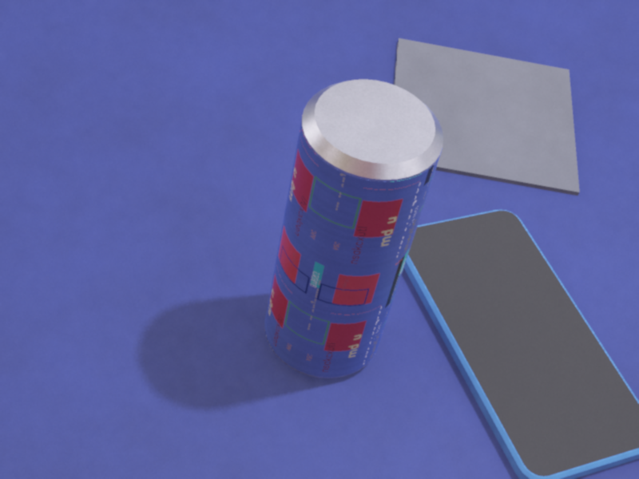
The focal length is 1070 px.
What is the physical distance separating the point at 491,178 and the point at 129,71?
0.207 metres

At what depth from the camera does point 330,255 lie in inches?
16.13

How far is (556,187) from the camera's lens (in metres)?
0.575

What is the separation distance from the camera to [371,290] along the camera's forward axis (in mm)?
427

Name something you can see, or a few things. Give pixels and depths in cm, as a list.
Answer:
- tile (495, 115): 60.7 cm

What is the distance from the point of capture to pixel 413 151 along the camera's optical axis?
383 mm

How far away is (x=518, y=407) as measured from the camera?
18.50 inches

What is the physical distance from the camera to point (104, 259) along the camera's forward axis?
0.500 m

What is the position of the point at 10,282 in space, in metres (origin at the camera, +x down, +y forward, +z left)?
(0.019, 0.484, 0.140)

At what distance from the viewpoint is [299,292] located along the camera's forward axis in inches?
17.11

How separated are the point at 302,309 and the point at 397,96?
0.322 feet

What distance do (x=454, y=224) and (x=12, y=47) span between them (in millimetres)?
262

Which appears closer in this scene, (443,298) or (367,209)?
(367,209)

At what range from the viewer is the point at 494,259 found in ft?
1.725

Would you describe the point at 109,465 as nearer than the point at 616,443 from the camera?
Yes

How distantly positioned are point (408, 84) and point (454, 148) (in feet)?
0.179

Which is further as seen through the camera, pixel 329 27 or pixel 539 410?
pixel 329 27

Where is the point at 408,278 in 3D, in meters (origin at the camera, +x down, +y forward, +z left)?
(0.019, 0.521, -0.043)
